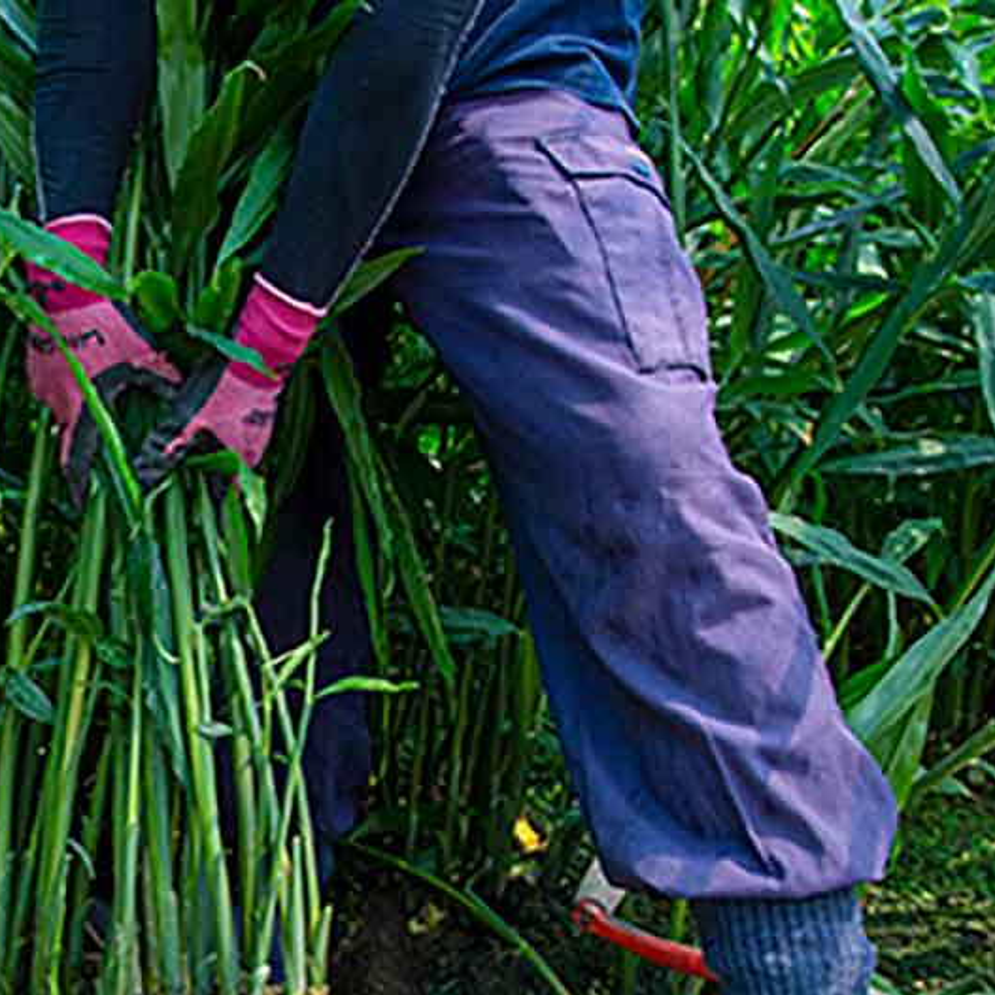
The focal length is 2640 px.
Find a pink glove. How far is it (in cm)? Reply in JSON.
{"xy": [89, 348], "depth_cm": 174.7}
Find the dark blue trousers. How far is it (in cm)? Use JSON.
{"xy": [603, 520], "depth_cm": 165.5}
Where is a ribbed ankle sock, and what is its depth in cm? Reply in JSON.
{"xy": [792, 967], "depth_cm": 168.3}
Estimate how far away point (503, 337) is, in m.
1.69
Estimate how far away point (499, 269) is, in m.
1.69
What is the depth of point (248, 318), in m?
1.71
